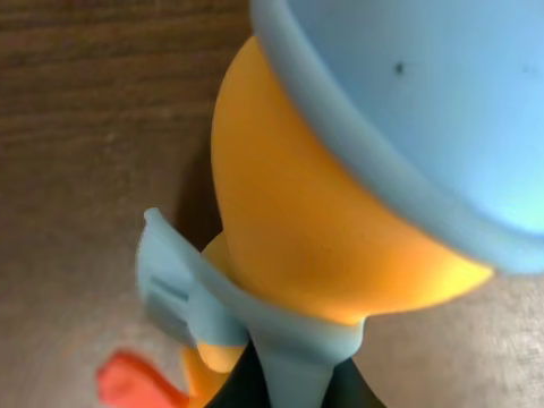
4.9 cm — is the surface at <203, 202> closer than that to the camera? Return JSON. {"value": false}
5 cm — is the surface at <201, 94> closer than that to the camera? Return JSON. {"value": false}
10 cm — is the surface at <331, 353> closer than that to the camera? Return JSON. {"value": true}
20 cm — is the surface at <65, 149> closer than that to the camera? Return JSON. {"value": true}
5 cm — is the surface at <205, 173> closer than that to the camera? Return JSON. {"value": false}
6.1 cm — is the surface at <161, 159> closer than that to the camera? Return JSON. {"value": false}
